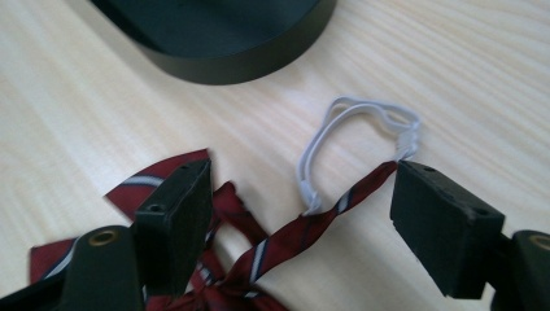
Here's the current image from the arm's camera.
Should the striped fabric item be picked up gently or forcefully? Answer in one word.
Gently
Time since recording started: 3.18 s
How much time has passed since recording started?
3.18 s
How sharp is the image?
Somewhat soft and slightly blurry
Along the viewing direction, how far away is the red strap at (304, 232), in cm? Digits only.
13.1
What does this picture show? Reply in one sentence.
A dark red striped fabric bow with a white elastic loop lies on a pale wood-grain surface between two black gripper fingers, with part of a black container behind it.
